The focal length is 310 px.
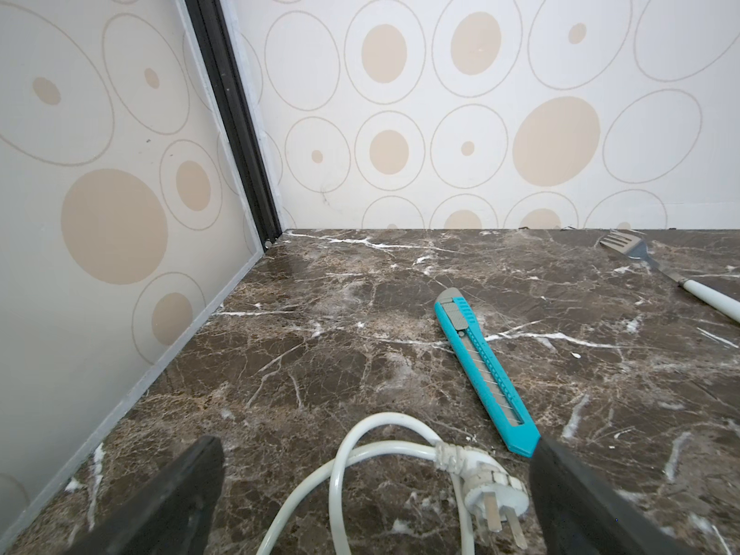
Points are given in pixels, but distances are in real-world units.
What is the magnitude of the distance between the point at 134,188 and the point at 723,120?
0.673 m

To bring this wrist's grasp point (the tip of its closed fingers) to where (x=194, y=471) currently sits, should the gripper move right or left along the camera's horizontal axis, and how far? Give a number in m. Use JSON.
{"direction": "left", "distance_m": 0.046}

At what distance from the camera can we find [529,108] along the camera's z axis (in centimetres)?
39.4

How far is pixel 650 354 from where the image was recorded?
246mm

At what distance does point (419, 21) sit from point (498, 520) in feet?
1.482

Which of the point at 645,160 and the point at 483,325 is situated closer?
the point at 483,325

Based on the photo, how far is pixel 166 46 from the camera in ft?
1.171

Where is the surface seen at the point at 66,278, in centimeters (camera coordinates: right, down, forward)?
(-25.8, 0.1, 26.8)

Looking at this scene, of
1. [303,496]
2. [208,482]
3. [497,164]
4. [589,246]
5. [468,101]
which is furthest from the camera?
[497,164]

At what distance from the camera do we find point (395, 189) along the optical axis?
478mm

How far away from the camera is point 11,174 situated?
233 millimetres

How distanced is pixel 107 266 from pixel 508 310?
0.389 m

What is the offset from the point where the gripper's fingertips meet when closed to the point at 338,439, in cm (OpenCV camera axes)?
(-2.3, 5.6, 12.5)

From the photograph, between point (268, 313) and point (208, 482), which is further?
point (268, 313)

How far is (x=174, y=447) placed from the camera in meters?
0.227

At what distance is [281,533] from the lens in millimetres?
178

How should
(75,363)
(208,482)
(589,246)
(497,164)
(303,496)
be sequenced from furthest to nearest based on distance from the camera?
(497,164), (589,246), (75,363), (303,496), (208,482)

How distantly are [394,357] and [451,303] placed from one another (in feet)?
0.243

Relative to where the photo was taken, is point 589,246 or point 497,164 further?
point 497,164

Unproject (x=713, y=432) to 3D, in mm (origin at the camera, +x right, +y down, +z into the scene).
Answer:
(221, 93, 195)

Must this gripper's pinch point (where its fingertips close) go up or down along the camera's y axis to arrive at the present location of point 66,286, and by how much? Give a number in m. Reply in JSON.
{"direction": "up", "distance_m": 0.044}

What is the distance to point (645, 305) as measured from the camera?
0.950ft

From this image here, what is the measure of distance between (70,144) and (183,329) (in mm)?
206

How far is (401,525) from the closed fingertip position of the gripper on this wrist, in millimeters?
115

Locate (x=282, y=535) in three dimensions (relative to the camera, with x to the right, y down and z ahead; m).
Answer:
(-0.049, 0.137, 0.178)

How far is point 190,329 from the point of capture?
397mm

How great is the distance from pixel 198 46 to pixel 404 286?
15.07 inches
